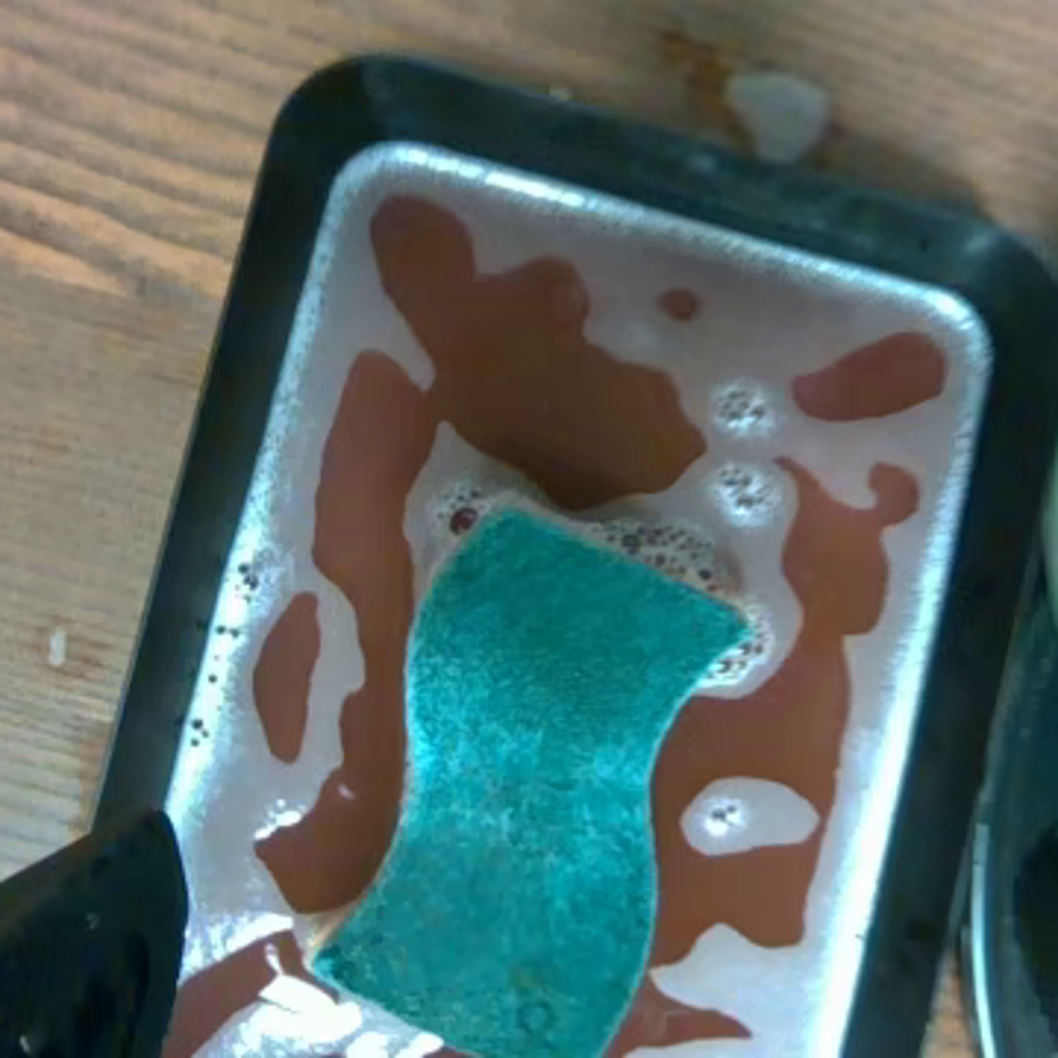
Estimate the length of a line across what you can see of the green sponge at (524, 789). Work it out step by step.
Physical size ~ 5.9 cm
Opposite edges: (409, 754), (651, 828)
Size in pixels = sqrt((651 - 409)**2 + (828 - 754)**2) = 253 px
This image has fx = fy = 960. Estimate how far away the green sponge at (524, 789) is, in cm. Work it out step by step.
Distance from the camera = focal length * physical size / size in pixels = 960 * 5.9 / 253 = 22.4 cm
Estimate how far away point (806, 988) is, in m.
0.241
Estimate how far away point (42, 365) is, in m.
0.237
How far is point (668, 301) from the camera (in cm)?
24.6
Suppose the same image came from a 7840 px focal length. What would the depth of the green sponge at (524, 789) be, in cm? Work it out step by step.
Distance from the camera = focal length * physical size / size in pixels = 7840 * 5.9 / 253 = 182.8 cm
